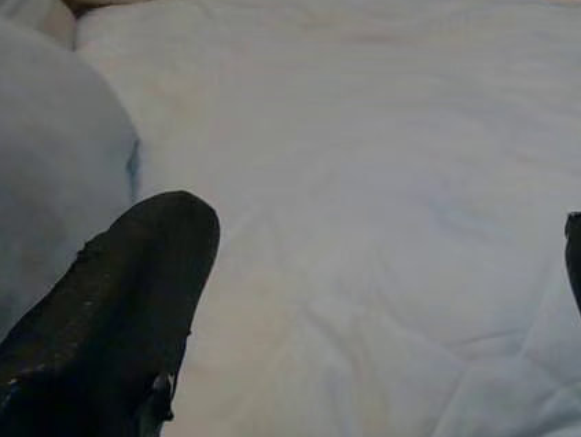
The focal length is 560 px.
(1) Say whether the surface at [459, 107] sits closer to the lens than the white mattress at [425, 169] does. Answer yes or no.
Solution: no
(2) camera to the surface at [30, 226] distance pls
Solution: 33.7 centimetres
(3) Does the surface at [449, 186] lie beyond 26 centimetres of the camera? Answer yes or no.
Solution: yes
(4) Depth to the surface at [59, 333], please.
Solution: 6.6 centimetres
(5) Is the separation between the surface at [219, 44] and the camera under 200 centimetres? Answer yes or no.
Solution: yes
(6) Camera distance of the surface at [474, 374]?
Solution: 36.2 centimetres
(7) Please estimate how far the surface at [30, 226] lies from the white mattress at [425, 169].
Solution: 32.7 centimetres
